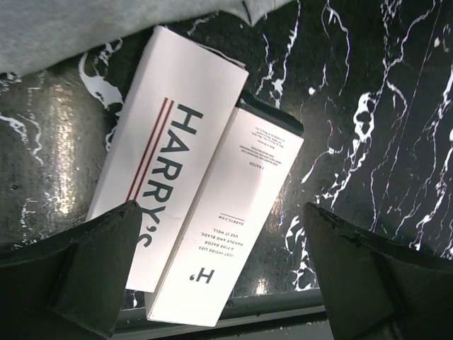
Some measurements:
Which lateral direction in the image, right or left, should the cloth at x=43, y=32 be shifted to align with the gripper?
right

If the slim white box at x=182, y=95 were slid to the cloth at x=43, y=32, which way would it move in the image, down or up?
up

Moving the slim white box at x=182, y=95 toward the cloth at x=43, y=32: is that a move to the left or to the right in this view?
left

